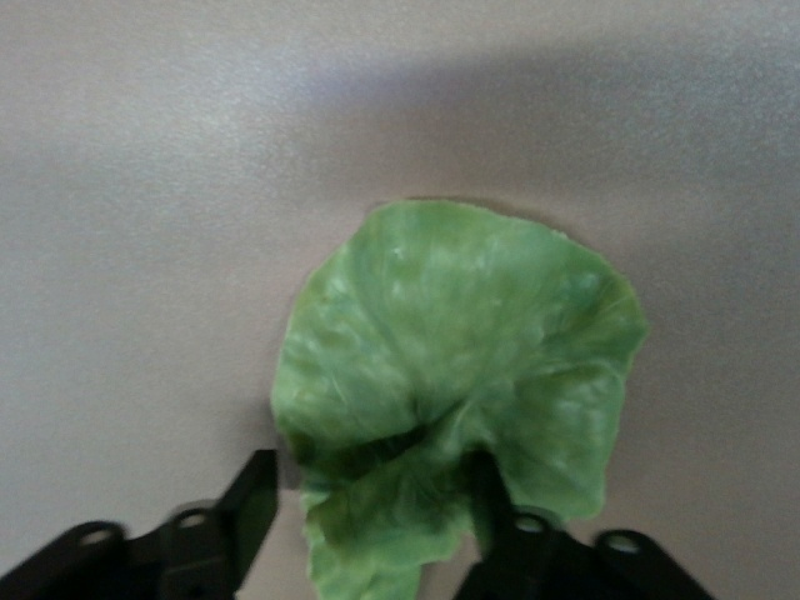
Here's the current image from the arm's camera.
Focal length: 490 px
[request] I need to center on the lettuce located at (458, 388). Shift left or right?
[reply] Aligning the TCP with the lettuce located at (458, 388) requires a shift to the right.
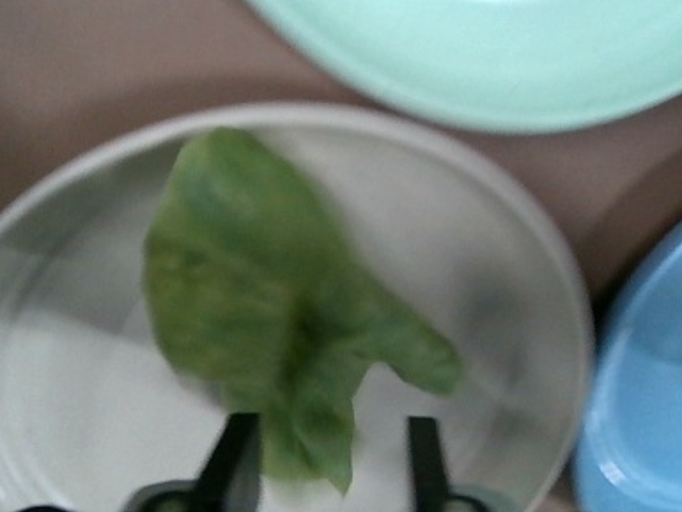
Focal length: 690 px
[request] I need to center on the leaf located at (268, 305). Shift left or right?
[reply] Aligning the TCP with the leaf located at (268, 305) requires a shift to the left.
